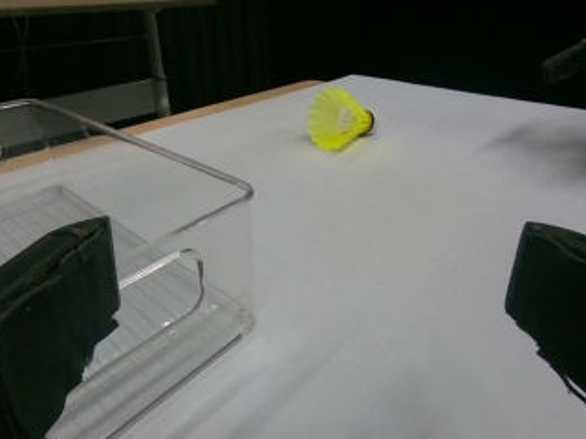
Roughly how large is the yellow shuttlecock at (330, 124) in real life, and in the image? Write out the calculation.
True size ≈ 6.3 cm
Opposite edges: (313, 142), (355, 99)
Size in the image = √((355 − 313)² + (142 − 99)²) = 60 px
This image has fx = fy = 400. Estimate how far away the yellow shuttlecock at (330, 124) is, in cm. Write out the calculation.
Distance from the camera = focal length × true size / size in the image = 400 × 6.3 / 60 = 42.0 cm
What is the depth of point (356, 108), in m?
0.418
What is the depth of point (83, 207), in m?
0.315
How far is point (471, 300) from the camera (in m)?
0.221
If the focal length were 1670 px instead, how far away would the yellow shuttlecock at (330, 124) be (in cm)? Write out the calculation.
Distance from the camera = focal length × true size / size in the image = 1670 × 6.3 / 60 = 175.3 cm
